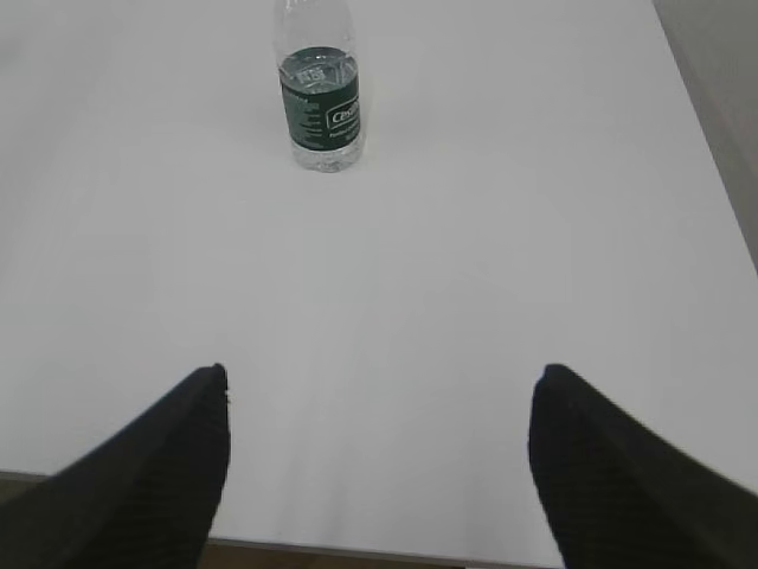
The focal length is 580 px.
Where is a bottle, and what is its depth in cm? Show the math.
Location: (314, 38)
Opposite edges: (282, 89), (358, 80)
Span in the image = sqrt((358 - 282)**2 + (89 - 80)**2) = 77 px
Physical span ~ 5.7 cm
Depth = focal length * physical span / span in the image = 580 * 5.7 / 77 = 42.9 cm
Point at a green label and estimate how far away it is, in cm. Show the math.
Location: (325, 119)
Opposite edges: (286, 118), (358, 112)
Span in the image = sqrt((358 - 286)**2 + (118 - 112)**2) = 72 px
Physical span ~ 5.6 cm
Depth = focal length * physical span / span in the image = 580 * 5.6 / 72 = 45.1 cm
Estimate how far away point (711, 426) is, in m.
0.347
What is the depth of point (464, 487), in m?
0.327
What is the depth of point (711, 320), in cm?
39.1
